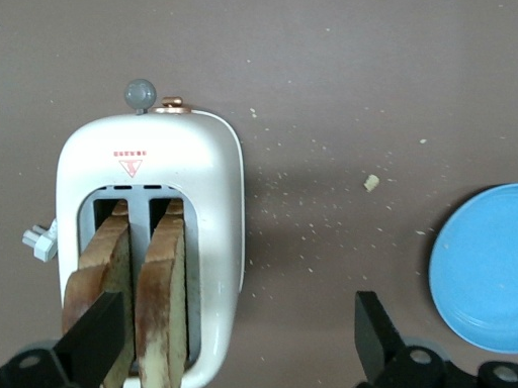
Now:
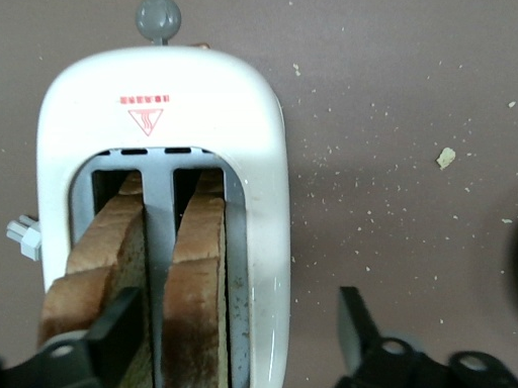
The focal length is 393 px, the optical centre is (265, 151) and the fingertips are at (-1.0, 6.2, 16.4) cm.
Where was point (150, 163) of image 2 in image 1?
[133, 195]
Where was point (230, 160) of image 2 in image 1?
[187, 194]
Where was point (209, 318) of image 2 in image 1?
[164, 294]
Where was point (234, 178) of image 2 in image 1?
[190, 206]
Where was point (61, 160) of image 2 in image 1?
[72, 193]
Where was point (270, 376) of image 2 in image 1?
[215, 342]
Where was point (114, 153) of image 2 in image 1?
[109, 188]
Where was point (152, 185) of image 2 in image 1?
[134, 209]
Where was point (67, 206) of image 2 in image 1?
[76, 224]
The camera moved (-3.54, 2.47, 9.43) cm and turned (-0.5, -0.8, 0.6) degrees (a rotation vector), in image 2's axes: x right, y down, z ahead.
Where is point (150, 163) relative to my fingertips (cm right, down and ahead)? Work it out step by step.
Match in image 1: (133, 195)
Lens distortion: small
Without the rotation = (133, 195) rotated by (0.5, 0.8, -0.6) degrees = (140, 193)
Shift in y = 193 - 163 = 30 px
Pixels from centre = 193 - 151 = 42 px
Depth = (focal length · move down - pixels from centre · move ahead) / shift = (393 · 2.47 - 42 · 9.43) / 30 = (970.71 - 396.06) / 30 = 574.65 / 30 = 19.2 cm
Right of the camera = (x - centre x) · depth / focal length = (150 - 265) · 19.2 / 393 = -5.6 cm
Down from the camera = (y - centre y) · depth / focal length = (163 - 151) · 19.2 / 393 = 0.6 cm
Offset = (right, down, depth) - fingertips = (-5.6, 0.6, 19.2) - (-1.0, 6.2, 16.4) = (-4.6, -5.6, 2.8) cm
Between the fingers? no
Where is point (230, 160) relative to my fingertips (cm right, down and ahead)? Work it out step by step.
Match in image 1: (187, 194)
Lens distortion: small
Without the rotation = (187, 194) rotated by (0.5, 0.8, -0.6) degrees = (193, 191)
Shift in x = 193 - 230 = -37 px
Pixels from centre = 193 - 265 = -72 px
Depth = (focal length · move right - pixels from centre · move ahead) / shift = (393 · (-3.54) - (-72) · 9.43) / (-37) = (-1391.22 - (-678.96)) / (-37) = -712.26 / (-37) = 19.3 cm
Right of the camera = (x - centre x) · depth / focal length = (230 - 265) · 19.3 / 393 = -1.7 cm
Down from the camera = (y - centre y) · depth / focal length = (160 - 151) · 19.3 / 393 = 0.4 cm
Offset = (right, down, depth) - fingertips = (-1.7, 0.4, 19.3) - (-1.0, 6.2, 16.4) = (-0.7, -5.8, 2.9) cm
Between the fingers? no
